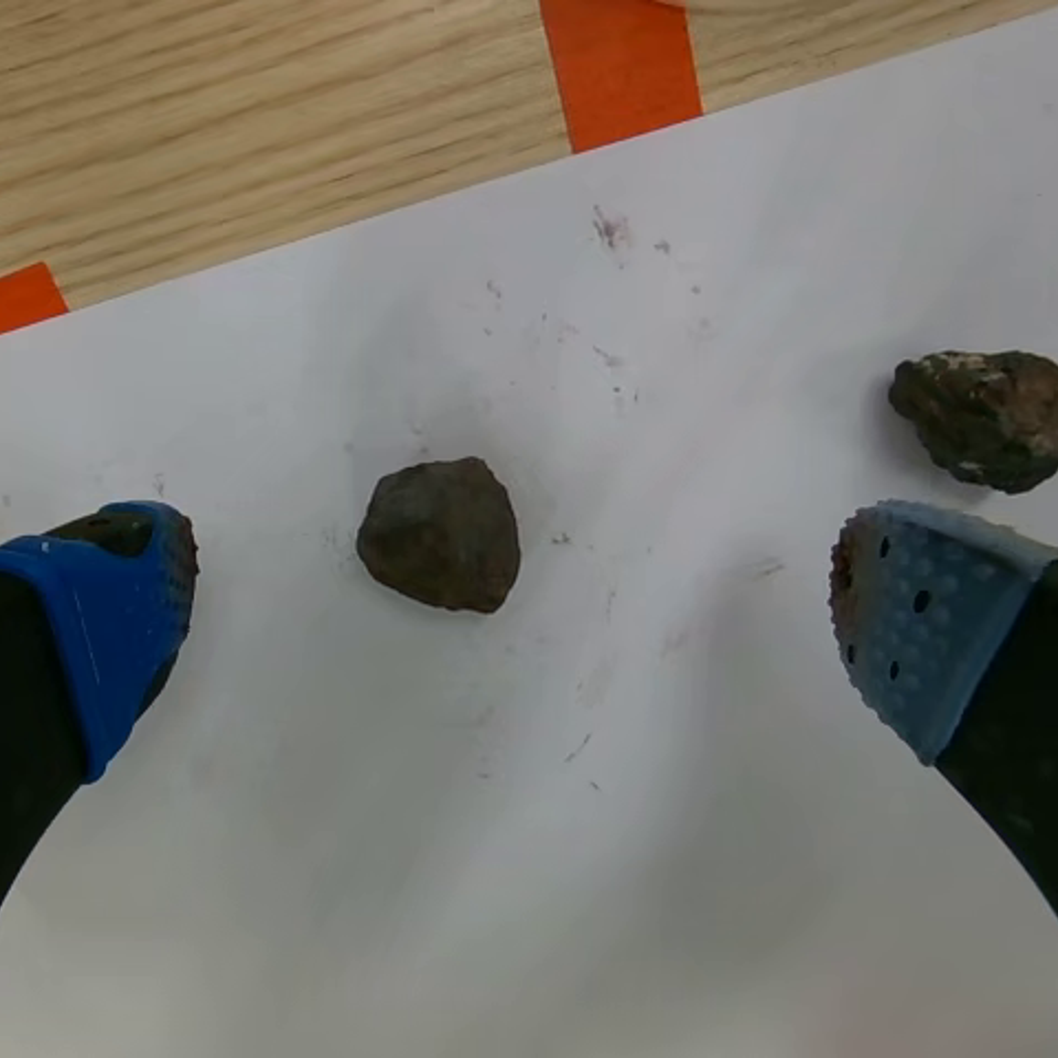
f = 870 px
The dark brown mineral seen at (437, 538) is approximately 2.5 centimetres in width.
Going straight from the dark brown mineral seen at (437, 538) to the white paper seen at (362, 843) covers 7.0 centimetres.
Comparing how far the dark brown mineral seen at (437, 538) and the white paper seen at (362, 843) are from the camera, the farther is the white paper.
